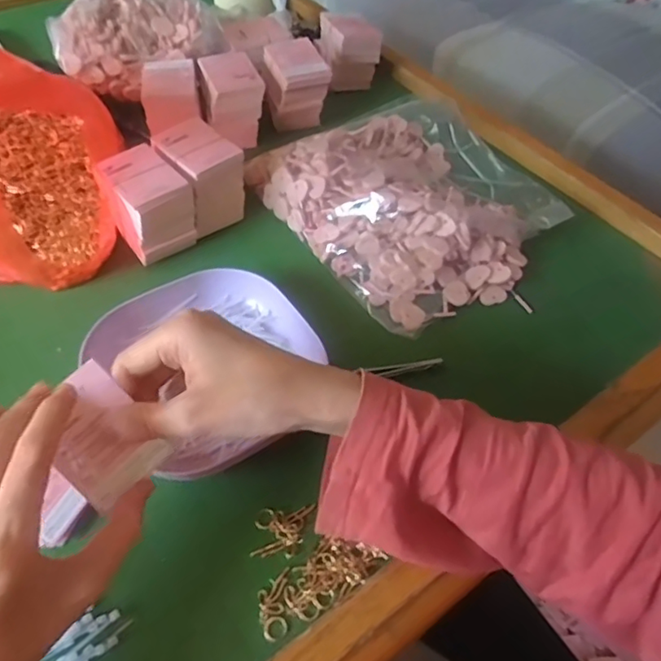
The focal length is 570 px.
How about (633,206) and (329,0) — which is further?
(329,0)

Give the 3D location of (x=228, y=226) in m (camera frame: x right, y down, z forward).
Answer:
(-0.090, -0.092, 0.494)

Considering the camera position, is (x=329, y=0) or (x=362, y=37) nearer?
(x=362, y=37)

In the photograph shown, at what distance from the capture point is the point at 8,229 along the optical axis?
37.9cm

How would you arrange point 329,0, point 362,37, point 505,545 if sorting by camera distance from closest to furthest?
1. point 505,545
2. point 362,37
3. point 329,0

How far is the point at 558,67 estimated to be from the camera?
101.5cm

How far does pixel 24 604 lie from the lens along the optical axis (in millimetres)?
237

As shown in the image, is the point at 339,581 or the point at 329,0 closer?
the point at 339,581

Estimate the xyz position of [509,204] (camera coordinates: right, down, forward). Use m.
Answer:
(0.157, -0.113, 0.505)

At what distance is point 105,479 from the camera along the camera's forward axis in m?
0.289

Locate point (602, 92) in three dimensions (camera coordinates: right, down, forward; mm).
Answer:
(474, -419, 987)

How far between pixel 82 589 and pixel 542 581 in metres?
0.233

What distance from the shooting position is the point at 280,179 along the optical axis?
19.13 inches

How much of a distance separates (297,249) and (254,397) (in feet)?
0.741

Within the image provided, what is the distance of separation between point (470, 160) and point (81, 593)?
45.9 centimetres

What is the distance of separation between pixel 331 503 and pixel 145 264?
0.863ft

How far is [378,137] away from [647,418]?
35.3 cm

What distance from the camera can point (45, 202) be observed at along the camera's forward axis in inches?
19.31

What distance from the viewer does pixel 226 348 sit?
0.902 ft

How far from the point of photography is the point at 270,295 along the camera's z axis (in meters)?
0.419

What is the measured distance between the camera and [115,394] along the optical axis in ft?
0.957

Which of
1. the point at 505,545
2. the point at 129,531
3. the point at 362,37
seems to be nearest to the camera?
the point at 129,531

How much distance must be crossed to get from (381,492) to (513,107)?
98.6 cm
